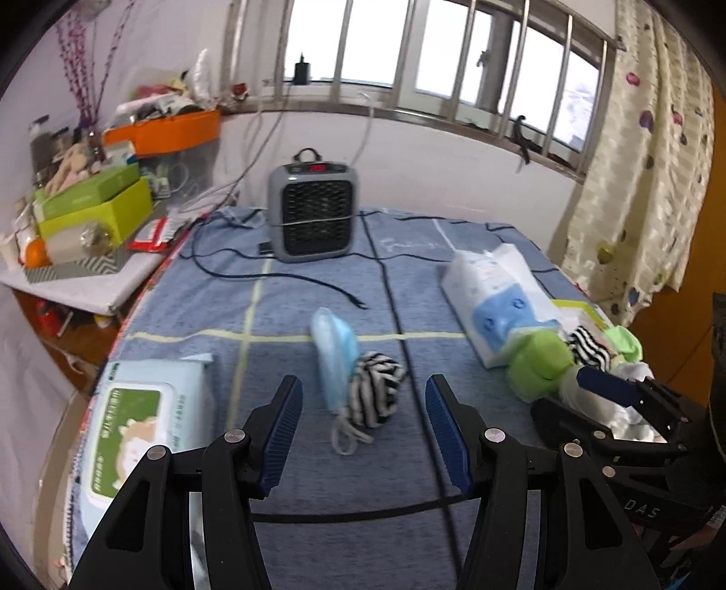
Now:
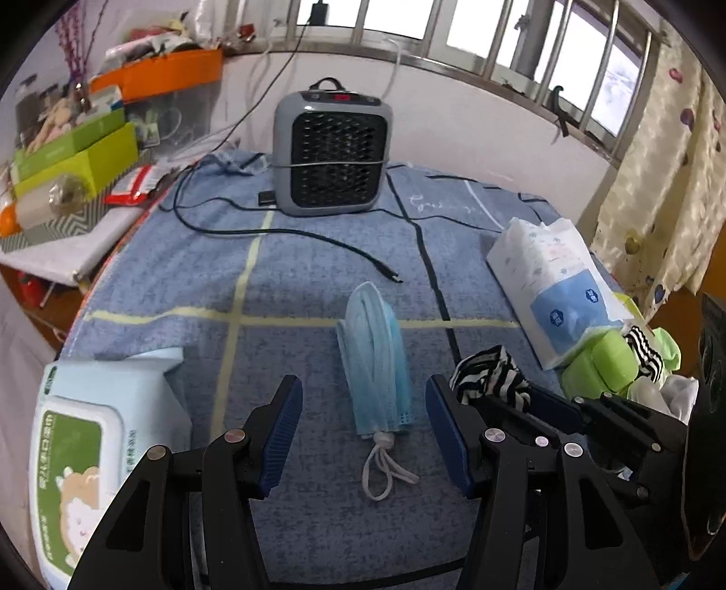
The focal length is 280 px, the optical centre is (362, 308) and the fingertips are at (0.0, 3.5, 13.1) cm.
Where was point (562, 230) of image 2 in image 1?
[503, 254]
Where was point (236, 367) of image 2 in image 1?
[247, 370]
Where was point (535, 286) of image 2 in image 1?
[472, 302]
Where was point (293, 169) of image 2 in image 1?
[284, 227]
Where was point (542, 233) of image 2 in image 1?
[481, 260]
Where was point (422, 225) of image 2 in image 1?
[388, 263]
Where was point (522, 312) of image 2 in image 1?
[467, 325]
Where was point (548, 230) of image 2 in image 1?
[490, 256]
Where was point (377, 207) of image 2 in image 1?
[352, 251]
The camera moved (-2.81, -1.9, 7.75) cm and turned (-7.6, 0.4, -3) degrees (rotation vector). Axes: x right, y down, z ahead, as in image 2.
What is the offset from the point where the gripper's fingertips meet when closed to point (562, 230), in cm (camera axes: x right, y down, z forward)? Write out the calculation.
Match in image 1: (503, 254)
Lens distortion: too large to triangulate
Depth by eye ≈ 22.3 cm
Right of the camera ≈ 20.4 cm
Down from the camera ≈ -8.0 cm
Offset = (right, down, depth) − fingertips = (20.4, -8.0, 22.3) − (0.0, 3.5, 13.1) = (20.4, -11.5, 9.2) cm
Between the fingers? no
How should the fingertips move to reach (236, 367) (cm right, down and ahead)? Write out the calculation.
Match in image 1: (247, 370)
Lens distortion: small
With the camera's turn undone = (247, 370) rotated by (7.6, -0.4, 3) degrees = (245, 326)
Parallax in y = 326 − 367 = -41 px
Pixels from centre = 326 − 308 = 18 px
Depth = (focal length × move down − pixels from centre × move ahead) / parallax = (280 × (-1.9) − 18 × 7.75) / (-41) = (-532 − 139.5) / (-41) = -671.5 / (-41) = 16.4 cm
Right of the camera ≈ -8.1 cm
Down from the camera ≈ 3.8 cm
Offset = (right, down, depth) − fingertips = (-8.1, 3.8, 16.4) − (0.0, 3.5, 13.1) = (-8.1, 0.3, 3.3) cm
Between the fingers? no
